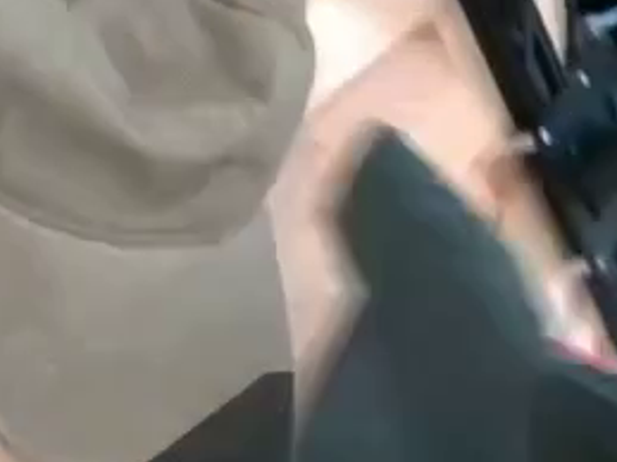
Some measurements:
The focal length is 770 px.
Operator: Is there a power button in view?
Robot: No
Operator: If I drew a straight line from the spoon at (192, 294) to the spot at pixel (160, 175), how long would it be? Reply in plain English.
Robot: I'd need a view that shows the spoon, and this one doesn't.
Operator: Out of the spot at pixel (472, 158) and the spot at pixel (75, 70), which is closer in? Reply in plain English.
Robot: The spot at pixel (75, 70) is closest.
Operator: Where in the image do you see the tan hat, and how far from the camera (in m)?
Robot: (67, 151), 0.222 metres
